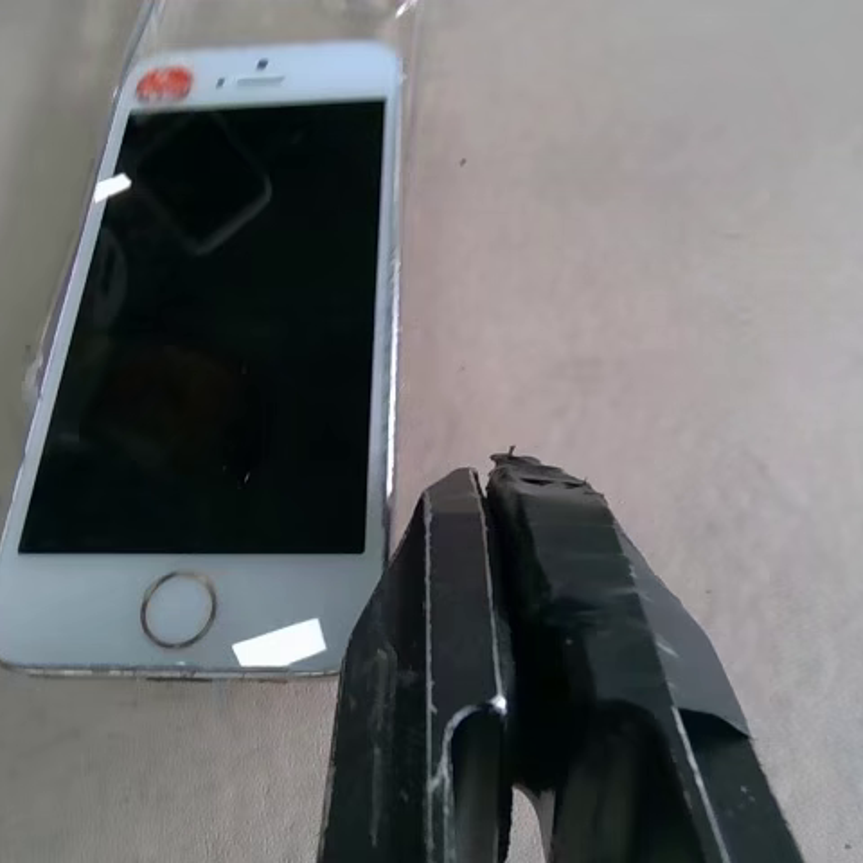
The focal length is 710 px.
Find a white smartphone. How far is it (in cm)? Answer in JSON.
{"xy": [198, 520], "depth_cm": 10.7}
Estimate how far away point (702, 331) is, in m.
0.138
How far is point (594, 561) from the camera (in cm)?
6.6
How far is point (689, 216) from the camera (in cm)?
14.9
